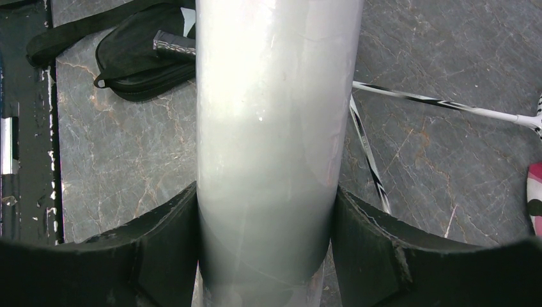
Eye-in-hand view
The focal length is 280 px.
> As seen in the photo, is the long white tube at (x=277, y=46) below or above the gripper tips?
above
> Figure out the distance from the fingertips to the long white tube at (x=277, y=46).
roughly 8.1cm
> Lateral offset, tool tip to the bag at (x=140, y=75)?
left 14.5cm
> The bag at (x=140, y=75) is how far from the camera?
roughly 31.1cm
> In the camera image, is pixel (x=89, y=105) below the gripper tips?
no
